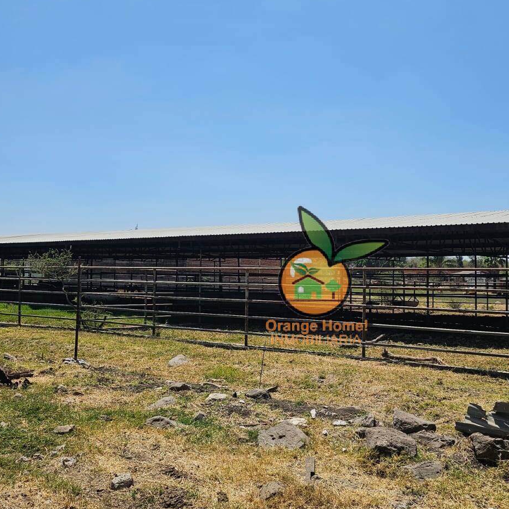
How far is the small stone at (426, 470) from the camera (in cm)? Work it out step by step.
Endpoints: (406, 470), (442, 464)
Actual size: about 33.2 cm
Size in the image = sqrt((442 - 406)^2 + (470 - 464)^2) = 36 px
Focal length: about 470 px
Depth = focal length * actual size / size in the image = 470 * 33.2 / 36 = 433.4 cm
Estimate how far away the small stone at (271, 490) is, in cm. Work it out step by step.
Endpoints: (258, 494), (285, 485)
Actual size: about 22.0 cm
Size in the image = sqrt((285 - 258)^2 + (494 - 485)^2) = 28 px
Depth = focal length * actual size / size in the image = 470 * 22.0 / 28 = 369.3 cm
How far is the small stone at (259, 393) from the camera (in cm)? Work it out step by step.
Endpoints: (245, 394), (269, 394)
Actual size: about 35.1 cm
Size in the image = 269 - 245 = 24 px
Depth = focal length * actual size / size in the image = 470 * 35.1 / 24 = 687.4 cm
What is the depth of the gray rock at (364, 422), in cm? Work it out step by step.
Endpoints: (351, 424), (376, 419)
Actual size: about 29.0 cm
Size in the image = sqrt((376 - 351)^2 + (424 - 419)^2) = 25 px
Depth = focal length * actual size / size in the image = 470 * 29.0 / 25 = 545.2 cm
